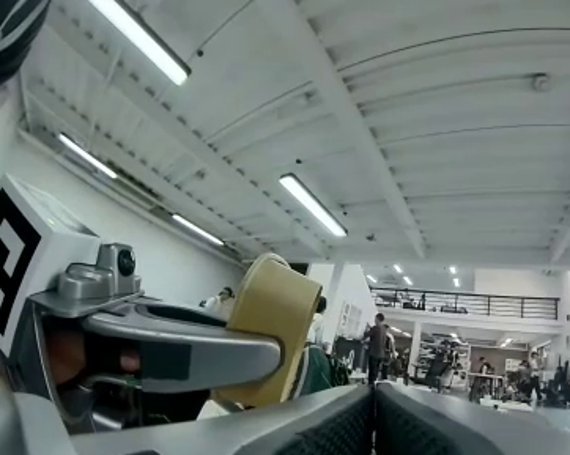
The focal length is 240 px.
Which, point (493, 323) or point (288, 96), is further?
point (493, 323)

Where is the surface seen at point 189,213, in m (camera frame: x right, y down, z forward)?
(-2.020, -0.320, 5.326)

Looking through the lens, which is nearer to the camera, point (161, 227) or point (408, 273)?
point (408, 273)

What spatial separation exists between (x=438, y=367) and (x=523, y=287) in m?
2.534

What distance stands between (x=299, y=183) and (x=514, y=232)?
2813 millimetres

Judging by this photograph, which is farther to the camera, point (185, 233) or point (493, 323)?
point (185, 233)

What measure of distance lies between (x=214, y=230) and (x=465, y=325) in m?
5.751

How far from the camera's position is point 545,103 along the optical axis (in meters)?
0.979

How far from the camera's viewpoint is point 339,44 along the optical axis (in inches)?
60.87

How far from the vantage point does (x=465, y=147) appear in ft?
5.511

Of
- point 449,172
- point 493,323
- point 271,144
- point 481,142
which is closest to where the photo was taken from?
point 481,142

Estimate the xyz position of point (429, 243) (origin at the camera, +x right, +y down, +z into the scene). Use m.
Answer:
(2.202, 0.199, 3.239)

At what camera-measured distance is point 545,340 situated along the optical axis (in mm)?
2650

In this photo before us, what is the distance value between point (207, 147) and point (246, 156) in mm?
567

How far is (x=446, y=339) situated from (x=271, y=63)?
565.5 centimetres

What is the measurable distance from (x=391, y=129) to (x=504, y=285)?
4.294m

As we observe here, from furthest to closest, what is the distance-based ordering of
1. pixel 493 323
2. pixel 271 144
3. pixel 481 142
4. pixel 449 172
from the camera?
pixel 493 323 → pixel 271 144 → pixel 449 172 → pixel 481 142

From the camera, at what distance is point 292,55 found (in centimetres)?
178.2

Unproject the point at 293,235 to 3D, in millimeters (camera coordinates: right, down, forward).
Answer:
(155, 145, 4569)

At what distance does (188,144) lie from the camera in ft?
10.356

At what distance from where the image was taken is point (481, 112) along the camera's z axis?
1367mm

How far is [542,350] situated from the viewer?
2.616 m

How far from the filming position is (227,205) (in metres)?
4.579
